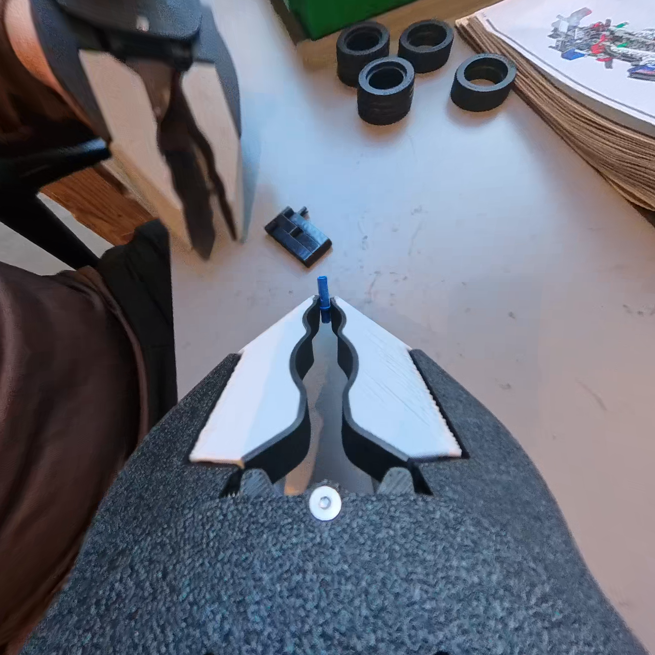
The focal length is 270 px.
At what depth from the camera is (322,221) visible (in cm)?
20.1

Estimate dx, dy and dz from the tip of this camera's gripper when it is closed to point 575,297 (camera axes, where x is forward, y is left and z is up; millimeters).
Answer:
(8, -145, 3)

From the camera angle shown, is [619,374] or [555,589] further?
[619,374]

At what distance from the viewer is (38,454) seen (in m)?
0.183

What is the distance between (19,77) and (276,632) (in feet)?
1.176

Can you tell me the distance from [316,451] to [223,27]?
0.427 meters

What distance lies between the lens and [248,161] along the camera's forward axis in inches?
9.05

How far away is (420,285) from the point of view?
0.578ft

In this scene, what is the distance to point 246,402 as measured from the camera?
0.253 ft

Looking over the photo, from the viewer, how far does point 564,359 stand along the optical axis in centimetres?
15.1

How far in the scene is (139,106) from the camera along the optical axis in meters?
0.152

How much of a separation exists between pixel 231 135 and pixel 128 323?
218 millimetres

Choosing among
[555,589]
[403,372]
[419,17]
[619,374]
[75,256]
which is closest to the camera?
[555,589]

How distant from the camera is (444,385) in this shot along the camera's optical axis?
8.3 cm

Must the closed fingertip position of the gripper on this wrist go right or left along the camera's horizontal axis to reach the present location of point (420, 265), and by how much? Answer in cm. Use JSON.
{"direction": "right", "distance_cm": 6.1}

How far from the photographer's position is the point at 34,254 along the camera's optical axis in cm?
115.2

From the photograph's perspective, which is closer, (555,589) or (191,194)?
(555,589)

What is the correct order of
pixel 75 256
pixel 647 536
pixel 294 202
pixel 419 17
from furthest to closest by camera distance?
1. pixel 75 256
2. pixel 419 17
3. pixel 294 202
4. pixel 647 536

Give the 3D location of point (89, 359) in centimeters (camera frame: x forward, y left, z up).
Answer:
(22.8, 19.8, -2.7)

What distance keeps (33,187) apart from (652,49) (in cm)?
59.7

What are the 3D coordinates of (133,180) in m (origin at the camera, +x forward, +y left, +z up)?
(0.159, 0.112, 0.085)

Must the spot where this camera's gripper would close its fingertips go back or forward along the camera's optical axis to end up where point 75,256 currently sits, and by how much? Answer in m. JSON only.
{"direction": "forward", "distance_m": 0.275}

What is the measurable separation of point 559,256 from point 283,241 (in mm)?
176

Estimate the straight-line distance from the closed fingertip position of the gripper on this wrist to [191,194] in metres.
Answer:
0.164

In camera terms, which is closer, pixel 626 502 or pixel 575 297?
pixel 626 502

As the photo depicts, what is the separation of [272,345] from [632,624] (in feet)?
0.624

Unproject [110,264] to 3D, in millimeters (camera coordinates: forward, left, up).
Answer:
(337, 266, 77)
